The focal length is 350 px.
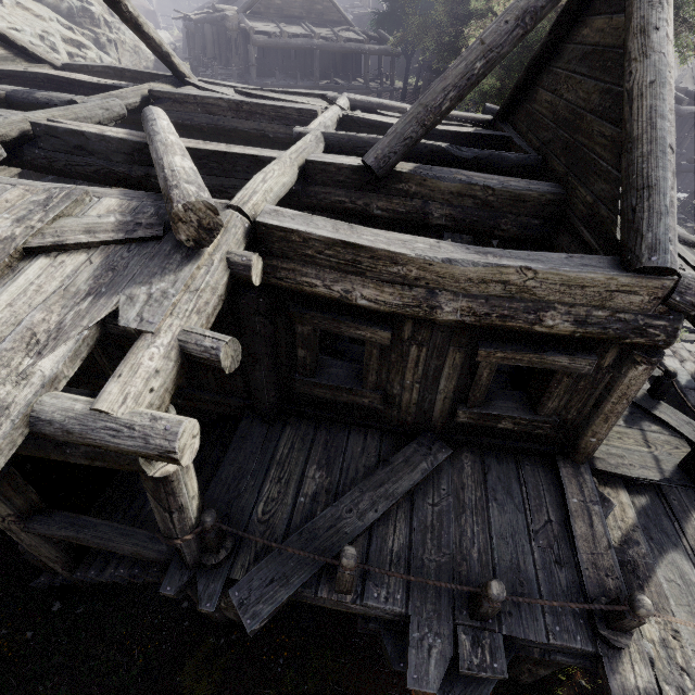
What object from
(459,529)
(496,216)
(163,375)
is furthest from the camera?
(496,216)

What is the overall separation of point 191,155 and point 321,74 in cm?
2808

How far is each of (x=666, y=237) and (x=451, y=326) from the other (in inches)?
85.5

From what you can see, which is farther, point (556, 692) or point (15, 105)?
point (15, 105)

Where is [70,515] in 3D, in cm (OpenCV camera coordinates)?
(-347, 210, 434)

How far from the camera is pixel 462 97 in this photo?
5.05m

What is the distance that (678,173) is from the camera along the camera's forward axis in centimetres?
2208

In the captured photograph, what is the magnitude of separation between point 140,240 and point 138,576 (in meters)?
4.07

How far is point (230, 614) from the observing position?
5.20 meters

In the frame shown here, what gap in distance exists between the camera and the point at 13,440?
2271 mm

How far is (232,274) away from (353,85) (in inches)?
1166

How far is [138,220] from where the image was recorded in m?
3.51

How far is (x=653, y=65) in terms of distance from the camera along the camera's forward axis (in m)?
3.82

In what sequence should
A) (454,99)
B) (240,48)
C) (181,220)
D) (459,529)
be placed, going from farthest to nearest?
(240,48) > (454,99) > (459,529) > (181,220)

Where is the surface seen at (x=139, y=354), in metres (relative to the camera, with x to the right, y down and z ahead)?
(-1.57, 0.05, 2.62)

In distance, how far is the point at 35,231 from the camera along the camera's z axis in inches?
127

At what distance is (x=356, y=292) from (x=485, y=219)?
120 inches

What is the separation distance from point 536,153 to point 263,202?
5.76 m

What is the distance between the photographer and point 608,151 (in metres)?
4.41

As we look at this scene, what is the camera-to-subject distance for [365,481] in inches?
190

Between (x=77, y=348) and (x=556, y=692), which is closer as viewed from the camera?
(x=77, y=348)

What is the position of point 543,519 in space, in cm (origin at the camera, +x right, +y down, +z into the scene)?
(266, 234, 472)
